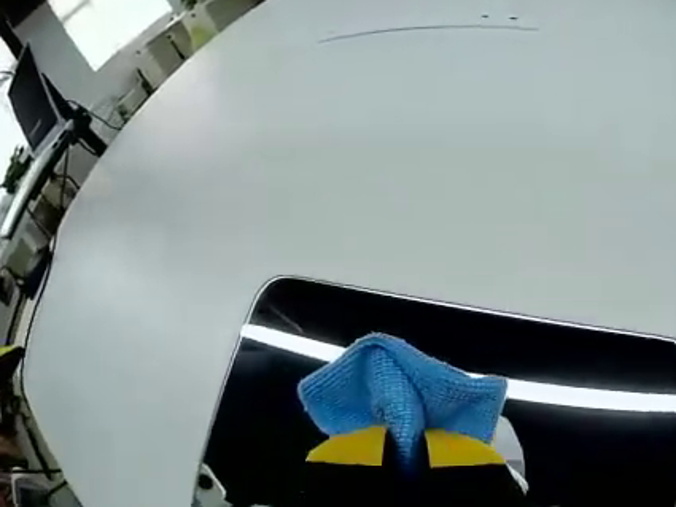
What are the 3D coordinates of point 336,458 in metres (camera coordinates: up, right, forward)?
(-0.057, -0.002, 0.081)

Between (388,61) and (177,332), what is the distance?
0.309m

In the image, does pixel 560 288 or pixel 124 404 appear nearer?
pixel 560 288

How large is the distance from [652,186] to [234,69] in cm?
55.0

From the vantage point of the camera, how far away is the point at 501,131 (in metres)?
0.197

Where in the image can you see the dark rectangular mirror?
(576, 441)

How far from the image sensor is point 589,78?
201mm

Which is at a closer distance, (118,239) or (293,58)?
(118,239)

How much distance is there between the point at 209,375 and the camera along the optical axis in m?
0.179

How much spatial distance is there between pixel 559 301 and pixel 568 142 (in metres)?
0.118

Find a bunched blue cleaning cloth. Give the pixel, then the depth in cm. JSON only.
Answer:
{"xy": [401, 391], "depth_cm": 10.0}

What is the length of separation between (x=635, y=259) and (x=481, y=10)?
15.47 inches

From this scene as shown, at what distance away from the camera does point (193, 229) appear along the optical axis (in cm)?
25.8

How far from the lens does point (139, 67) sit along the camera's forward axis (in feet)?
11.363

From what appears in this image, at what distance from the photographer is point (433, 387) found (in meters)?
0.098

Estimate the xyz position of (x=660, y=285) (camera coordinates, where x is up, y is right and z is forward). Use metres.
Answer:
(-0.012, 0.159, 0.108)

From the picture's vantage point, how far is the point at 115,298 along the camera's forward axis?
0.862 ft

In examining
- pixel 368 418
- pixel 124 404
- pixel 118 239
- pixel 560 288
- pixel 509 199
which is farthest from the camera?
pixel 118 239

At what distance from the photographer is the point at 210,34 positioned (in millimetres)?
2861
